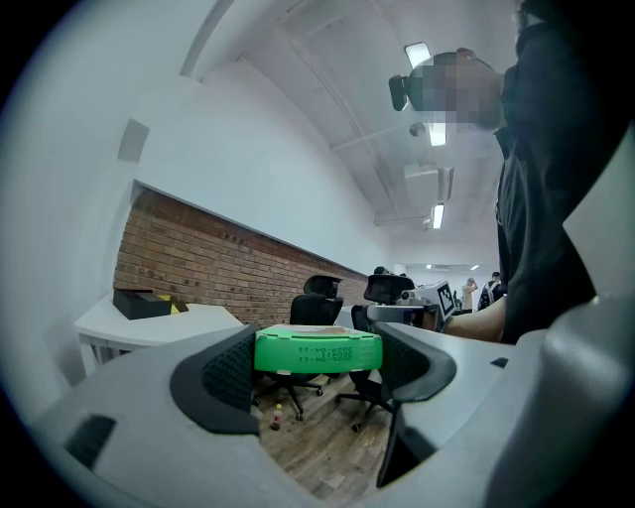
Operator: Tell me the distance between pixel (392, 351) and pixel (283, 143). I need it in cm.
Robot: 183.5 centimeters
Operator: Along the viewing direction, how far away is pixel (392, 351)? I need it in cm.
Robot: 8.0 centimeters
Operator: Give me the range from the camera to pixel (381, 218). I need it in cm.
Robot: 371.6 centimeters
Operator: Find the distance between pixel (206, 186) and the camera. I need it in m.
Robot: 0.858 meters
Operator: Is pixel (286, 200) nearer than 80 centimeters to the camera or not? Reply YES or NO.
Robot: NO
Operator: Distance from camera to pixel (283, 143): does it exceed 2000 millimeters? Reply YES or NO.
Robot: NO
